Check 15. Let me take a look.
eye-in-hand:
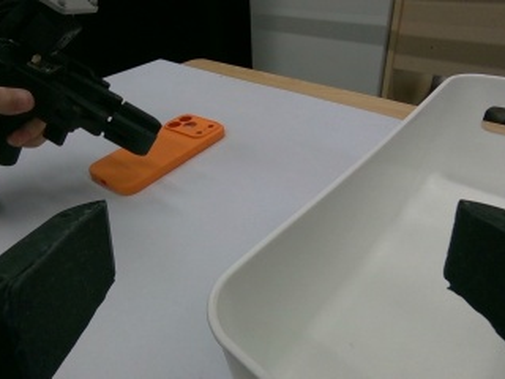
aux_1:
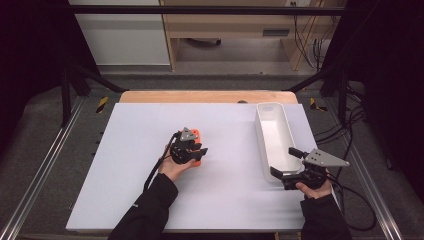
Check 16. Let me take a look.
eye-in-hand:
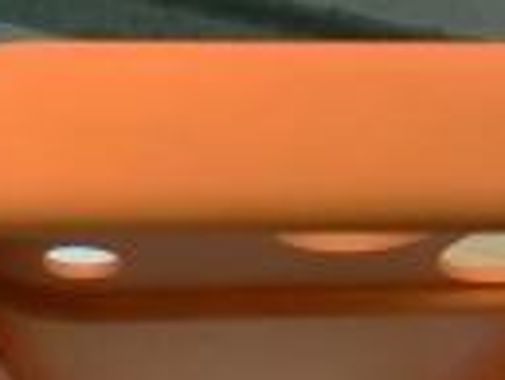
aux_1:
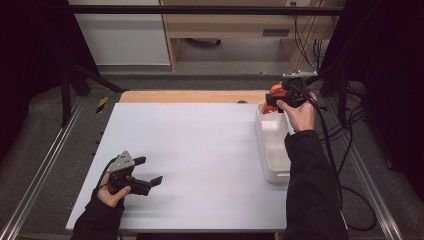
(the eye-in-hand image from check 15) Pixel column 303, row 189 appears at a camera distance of 13 inches.
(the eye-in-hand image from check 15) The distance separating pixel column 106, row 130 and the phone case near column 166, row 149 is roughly 4 inches.
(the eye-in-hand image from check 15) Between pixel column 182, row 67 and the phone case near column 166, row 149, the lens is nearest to the phone case near column 166, row 149.
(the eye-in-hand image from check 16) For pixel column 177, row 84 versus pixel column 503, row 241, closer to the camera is pixel column 177, row 84.
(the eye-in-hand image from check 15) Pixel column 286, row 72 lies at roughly 68 inches from the camera.
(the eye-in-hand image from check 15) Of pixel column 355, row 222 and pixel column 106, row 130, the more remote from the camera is pixel column 106, row 130.
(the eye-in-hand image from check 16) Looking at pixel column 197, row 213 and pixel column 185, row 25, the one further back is pixel column 185, row 25.
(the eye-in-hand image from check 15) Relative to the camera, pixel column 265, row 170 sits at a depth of 14 inches.
